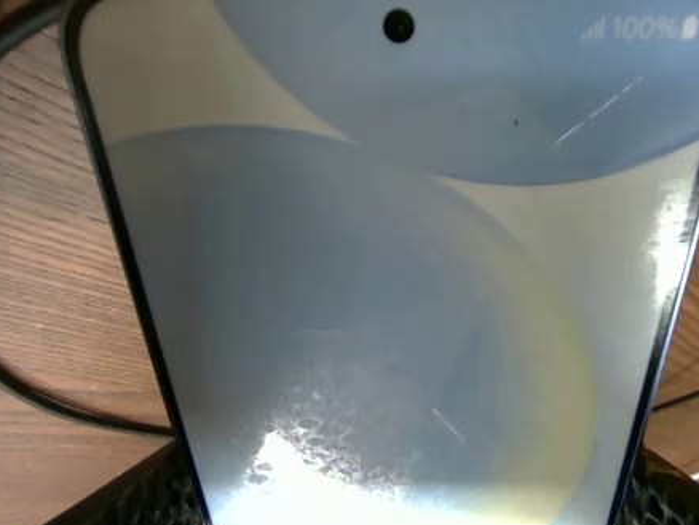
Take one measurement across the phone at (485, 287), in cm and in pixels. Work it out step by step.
Real span ≈ 7.3 cm
Edges: (133, 287), (685, 287)
Span in the image = 685 - 133 = 552 px
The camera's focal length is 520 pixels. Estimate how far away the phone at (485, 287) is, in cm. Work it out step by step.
Distance = focal length × real span / span in the image = 520 × 7.3 / 552 = 6.9 cm
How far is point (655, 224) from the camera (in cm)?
6.3
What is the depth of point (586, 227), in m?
0.064
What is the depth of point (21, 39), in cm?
10.7
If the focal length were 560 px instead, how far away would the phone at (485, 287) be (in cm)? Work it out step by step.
Distance = focal length × real span / span in the image = 560 × 7.3 / 552 = 7.4 cm
